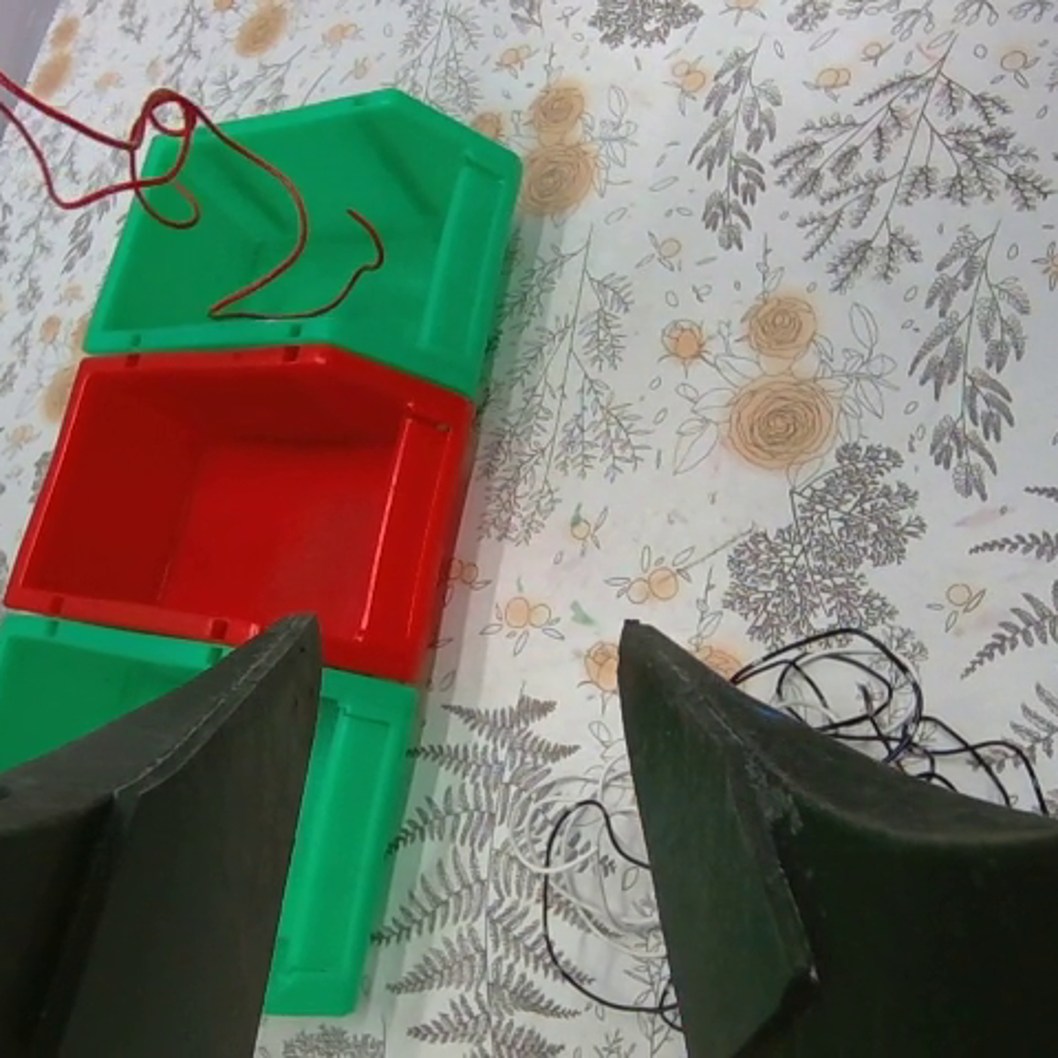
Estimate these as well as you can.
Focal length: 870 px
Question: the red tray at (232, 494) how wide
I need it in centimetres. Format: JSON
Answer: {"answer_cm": 11.8}

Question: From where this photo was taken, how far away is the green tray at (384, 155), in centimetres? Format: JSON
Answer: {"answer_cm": 39.4}

